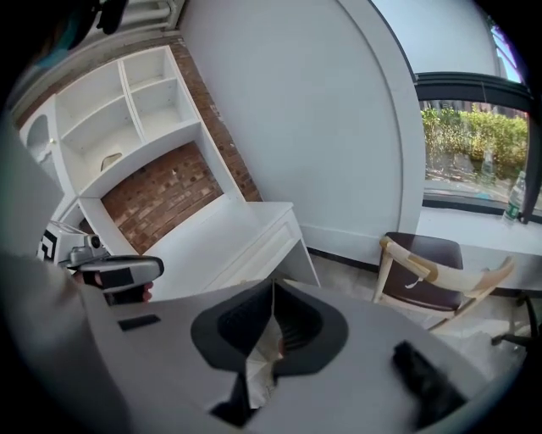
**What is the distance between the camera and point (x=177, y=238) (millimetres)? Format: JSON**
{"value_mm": 692}

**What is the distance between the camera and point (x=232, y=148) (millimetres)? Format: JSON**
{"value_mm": 974}

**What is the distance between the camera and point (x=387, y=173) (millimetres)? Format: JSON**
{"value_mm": 421}

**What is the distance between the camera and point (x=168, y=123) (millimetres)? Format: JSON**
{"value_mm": 572}

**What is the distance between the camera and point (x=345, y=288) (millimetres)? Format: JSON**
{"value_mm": 761}

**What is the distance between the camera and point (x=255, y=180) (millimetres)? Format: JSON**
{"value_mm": 1121}

